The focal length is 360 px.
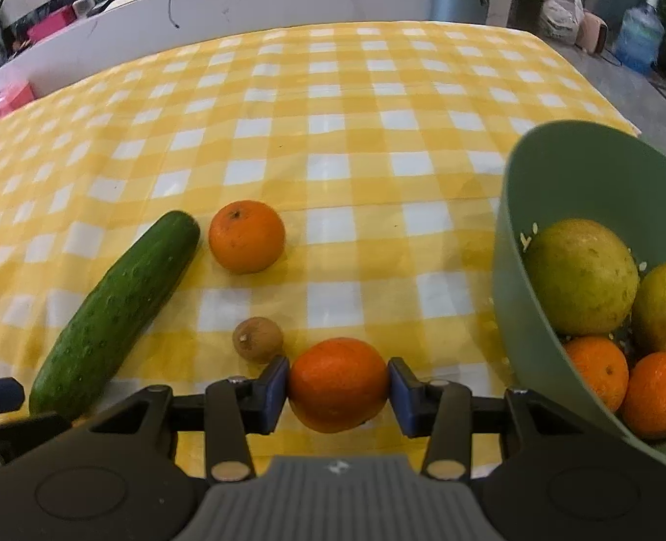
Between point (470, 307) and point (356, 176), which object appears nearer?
point (470, 307)

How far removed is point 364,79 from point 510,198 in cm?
24.8

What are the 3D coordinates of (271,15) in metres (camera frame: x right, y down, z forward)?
(-0.270, -1.110, 1.306)

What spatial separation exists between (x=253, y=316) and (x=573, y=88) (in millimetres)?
450

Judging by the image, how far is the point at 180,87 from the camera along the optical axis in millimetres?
354

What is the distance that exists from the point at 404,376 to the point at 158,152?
0.286m

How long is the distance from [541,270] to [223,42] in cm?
47.6

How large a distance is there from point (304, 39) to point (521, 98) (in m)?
0.272

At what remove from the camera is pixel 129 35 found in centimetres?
122.4

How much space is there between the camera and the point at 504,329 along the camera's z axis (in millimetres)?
158

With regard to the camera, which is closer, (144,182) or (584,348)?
(584,348)

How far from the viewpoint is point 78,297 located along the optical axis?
0.689 feet

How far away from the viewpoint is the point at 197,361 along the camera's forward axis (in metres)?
0.188

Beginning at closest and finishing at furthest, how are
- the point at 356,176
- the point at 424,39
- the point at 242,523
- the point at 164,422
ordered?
1. the point at 242,523
2. the point at 164,422
3. the point at 356,176
4. the point at 424,39

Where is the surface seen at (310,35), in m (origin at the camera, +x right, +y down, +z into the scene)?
(-0.030, -0.306, 0.409)

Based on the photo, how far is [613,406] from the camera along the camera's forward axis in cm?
13.3

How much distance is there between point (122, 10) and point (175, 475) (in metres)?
1.830

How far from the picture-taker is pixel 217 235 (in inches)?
7.80

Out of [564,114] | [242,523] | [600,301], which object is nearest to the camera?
[242,523]

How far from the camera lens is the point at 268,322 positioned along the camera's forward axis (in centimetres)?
18.1

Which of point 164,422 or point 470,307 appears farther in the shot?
point 470,307

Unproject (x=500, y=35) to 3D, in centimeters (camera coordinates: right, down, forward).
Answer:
(24.9, -35.5, 42.7)

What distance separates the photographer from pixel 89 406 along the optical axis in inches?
6.44
